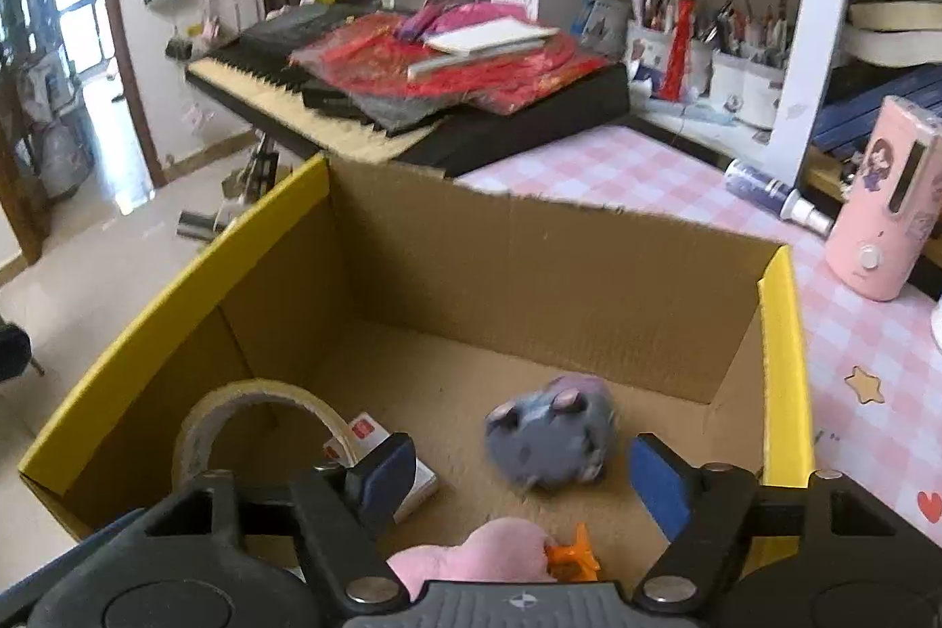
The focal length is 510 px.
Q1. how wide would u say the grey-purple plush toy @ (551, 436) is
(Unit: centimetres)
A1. Maybe 6.1 cm.

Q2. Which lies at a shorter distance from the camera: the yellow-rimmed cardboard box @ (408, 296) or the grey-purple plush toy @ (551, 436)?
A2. The nearer one is the grey-purple plush toy.

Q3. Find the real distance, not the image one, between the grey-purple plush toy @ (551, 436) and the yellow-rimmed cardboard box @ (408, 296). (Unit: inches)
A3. ~5.1 in

